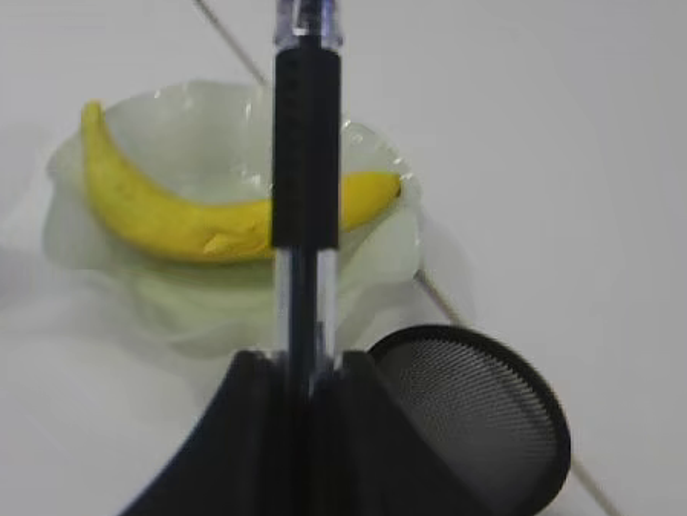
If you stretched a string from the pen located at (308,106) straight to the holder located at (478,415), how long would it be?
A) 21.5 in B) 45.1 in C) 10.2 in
C

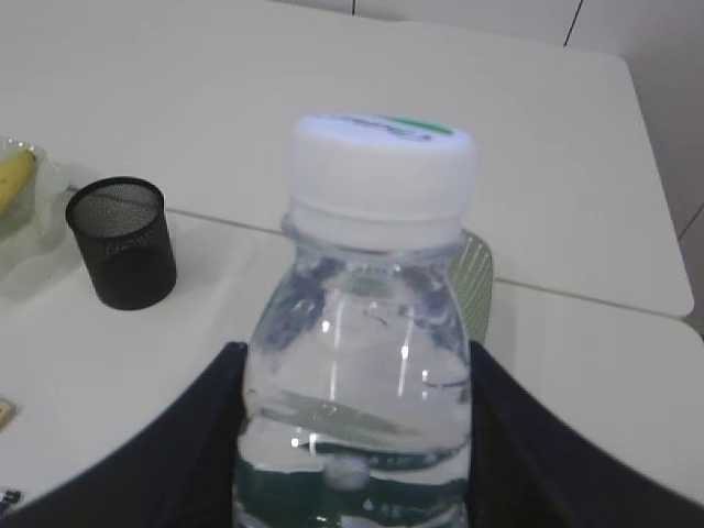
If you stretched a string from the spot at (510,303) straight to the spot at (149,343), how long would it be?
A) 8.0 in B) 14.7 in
B

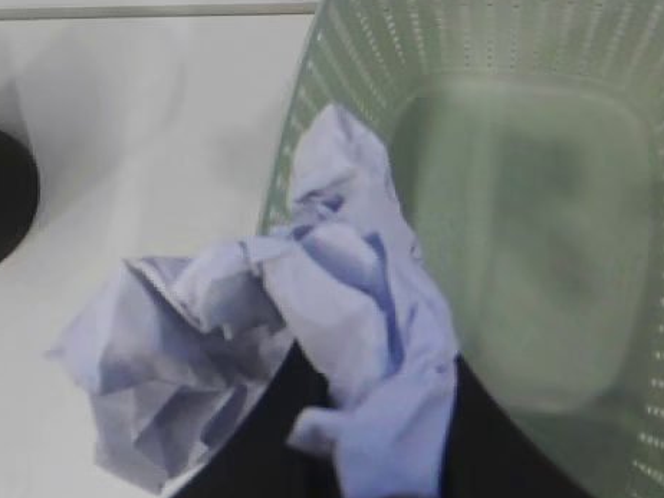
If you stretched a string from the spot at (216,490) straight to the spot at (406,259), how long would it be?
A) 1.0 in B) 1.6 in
B

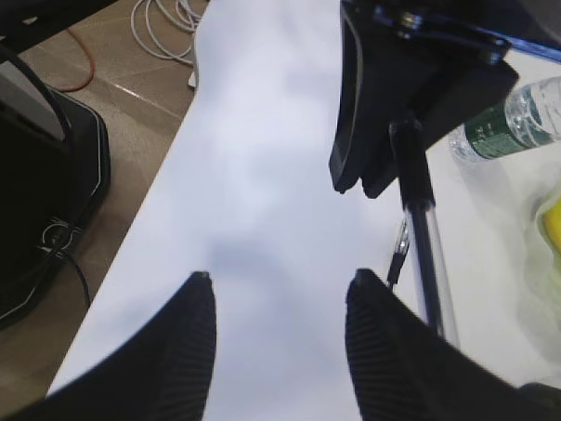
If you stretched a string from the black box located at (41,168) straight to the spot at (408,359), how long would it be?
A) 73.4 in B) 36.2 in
B

